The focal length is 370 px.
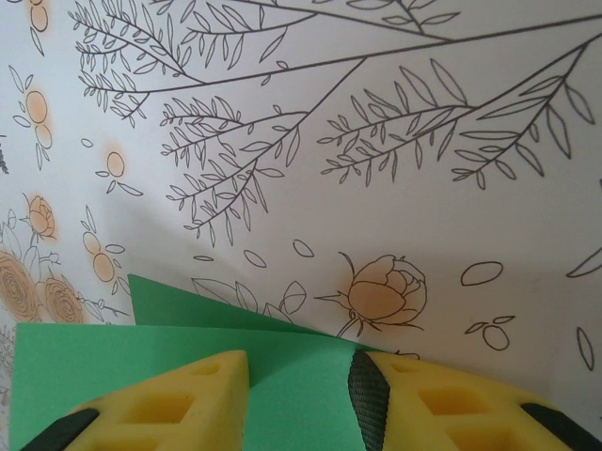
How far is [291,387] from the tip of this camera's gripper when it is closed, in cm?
1.4

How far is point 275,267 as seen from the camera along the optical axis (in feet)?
0.315

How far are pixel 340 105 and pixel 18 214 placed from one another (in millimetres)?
154

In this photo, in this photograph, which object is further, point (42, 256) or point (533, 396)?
point (42, 256)

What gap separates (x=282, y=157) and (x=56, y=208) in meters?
0.105

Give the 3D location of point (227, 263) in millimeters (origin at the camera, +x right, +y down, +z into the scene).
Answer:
(-22, 11, 104)

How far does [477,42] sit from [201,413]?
0.078 m

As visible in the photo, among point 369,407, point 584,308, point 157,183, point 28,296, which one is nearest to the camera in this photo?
point 584,308

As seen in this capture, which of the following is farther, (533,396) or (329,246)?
(329,246)

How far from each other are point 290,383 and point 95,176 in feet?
0.302

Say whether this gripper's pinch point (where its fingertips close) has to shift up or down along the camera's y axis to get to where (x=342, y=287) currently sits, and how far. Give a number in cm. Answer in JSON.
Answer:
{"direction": "up", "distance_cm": 2.1}

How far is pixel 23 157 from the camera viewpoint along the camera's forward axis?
0.142 meters

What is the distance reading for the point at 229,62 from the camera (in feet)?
0.282

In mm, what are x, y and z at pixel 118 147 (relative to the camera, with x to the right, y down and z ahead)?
(-57, -24, 113)

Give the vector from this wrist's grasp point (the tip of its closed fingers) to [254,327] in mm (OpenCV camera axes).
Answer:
(-15, -6, 12)

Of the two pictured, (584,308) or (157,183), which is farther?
(157,183)

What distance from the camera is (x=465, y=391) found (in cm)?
6.9

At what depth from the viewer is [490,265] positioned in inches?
2.77

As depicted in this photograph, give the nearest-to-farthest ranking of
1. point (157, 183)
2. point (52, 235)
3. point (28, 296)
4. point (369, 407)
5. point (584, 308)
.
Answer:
1. point (584, 308)
2. point (369, 407)
3. point (157, 183)
4. point (52, 235)
5. point (28, 296)

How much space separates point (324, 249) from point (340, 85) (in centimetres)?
3.7

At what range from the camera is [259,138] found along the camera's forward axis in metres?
0.088

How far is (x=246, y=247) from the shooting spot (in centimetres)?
9.9

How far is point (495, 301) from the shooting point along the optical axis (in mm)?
72

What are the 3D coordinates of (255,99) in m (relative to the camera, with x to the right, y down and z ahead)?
(-0.011, -0.029, 0.085)

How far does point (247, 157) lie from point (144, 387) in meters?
0.055

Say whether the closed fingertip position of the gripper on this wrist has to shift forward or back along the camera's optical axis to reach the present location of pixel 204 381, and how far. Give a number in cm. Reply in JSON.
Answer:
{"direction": "back", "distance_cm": 2.1}

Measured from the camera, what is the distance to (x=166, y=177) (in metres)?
0.106
